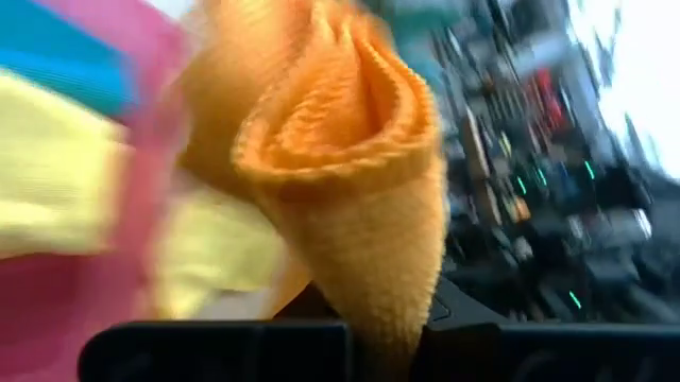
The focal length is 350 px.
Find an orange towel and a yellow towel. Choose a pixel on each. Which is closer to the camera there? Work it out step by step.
Orange towel: pixel (299, 70), depth ≈ 8.4 cm
Yellow towel: pixel (62, 148), depth ≈ 20.1 cm
Compare the depths: 8.4 < 20.1
Answer: orange towel
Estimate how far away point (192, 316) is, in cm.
27.6
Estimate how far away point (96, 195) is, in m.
0.212
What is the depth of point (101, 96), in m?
0.242
